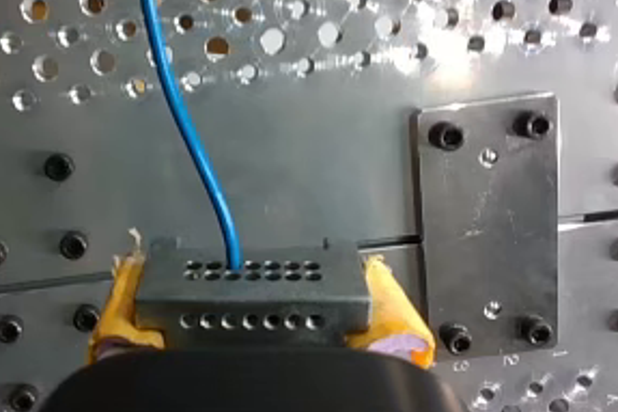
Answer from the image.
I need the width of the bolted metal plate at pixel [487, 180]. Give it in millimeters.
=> about 49 mm
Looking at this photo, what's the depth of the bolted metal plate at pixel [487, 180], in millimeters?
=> about 237 mm
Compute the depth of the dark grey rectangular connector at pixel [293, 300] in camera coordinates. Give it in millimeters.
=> about 108 mm
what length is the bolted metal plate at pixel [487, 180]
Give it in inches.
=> about 3.9 in
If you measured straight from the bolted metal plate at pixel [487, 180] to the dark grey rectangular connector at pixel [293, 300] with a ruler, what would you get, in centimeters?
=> about 15.4 cm
